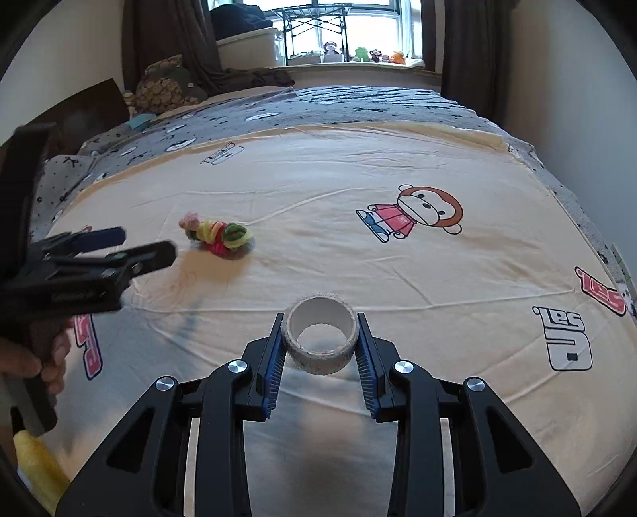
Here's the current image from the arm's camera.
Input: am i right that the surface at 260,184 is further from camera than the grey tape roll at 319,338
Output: Yes.
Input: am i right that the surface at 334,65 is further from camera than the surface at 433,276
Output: Yes.
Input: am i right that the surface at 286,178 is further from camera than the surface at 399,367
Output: Yes.
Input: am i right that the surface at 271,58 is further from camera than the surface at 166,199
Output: Yes.
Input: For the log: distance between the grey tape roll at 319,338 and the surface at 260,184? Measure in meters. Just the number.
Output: 0.226
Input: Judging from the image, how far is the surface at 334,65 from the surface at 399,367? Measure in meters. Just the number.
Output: 1.654
